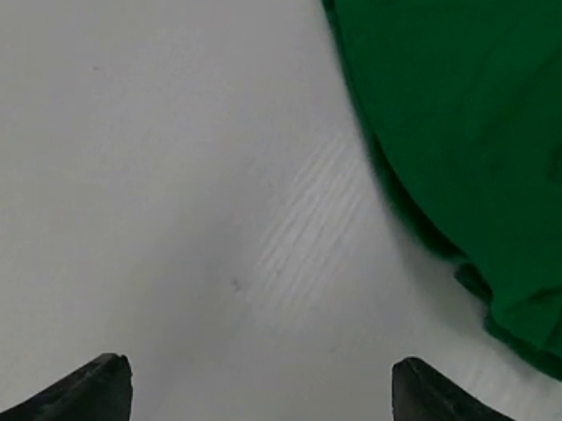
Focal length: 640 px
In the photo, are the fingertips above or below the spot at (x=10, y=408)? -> above
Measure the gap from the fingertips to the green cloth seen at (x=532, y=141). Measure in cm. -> 20.2
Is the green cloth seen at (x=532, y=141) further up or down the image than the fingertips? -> up
